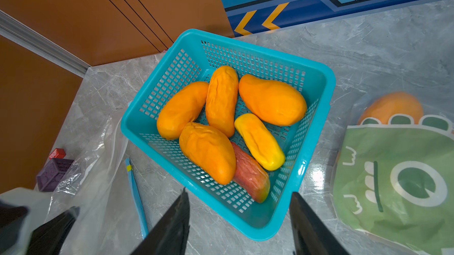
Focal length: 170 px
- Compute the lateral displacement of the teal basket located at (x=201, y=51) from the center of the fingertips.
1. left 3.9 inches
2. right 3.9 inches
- 1. left 3.9 inches
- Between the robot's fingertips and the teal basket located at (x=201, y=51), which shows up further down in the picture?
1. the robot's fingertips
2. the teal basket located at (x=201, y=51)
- 1. the robot's fingertips
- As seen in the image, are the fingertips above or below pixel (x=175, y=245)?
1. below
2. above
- 2. above
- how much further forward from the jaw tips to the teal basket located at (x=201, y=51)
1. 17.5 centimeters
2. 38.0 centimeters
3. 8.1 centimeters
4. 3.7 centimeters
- 2. 38.0 centimeters
